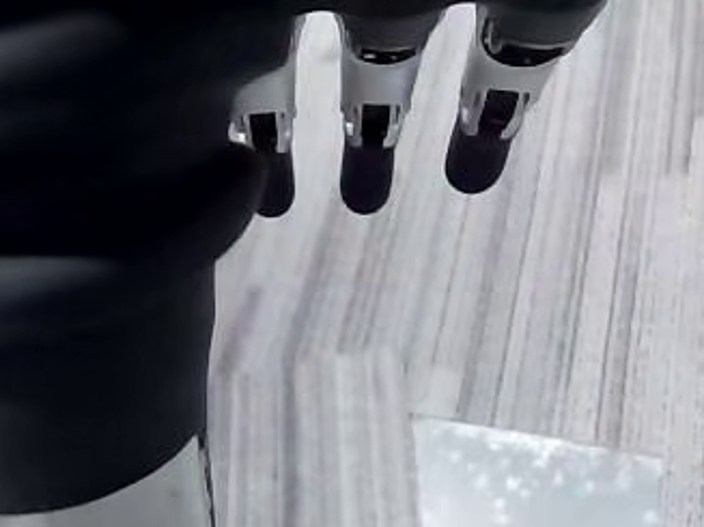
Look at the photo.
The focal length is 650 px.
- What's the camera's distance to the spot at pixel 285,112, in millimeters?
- The estimated depth of the spot at pixel 285,112 from the camera is 140 mm.
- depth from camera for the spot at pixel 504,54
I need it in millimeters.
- Seen from the camera, the spot at pixel 504,54 lies at a depth of 126 mm.
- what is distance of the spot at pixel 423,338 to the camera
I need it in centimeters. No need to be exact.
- The spot at pixel 423,338 appears at a camera distance of 65 cm.
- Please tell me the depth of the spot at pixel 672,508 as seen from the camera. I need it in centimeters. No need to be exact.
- The spot at pixel 672,508 lies at roughly 52 cm from the camera.
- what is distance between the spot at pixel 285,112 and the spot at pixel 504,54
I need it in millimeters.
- A straight line from the spot at pixel 285,112 to the spot at pixel 504,54 would be 44 mm long.
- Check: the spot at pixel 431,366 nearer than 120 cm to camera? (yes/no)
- Yes.
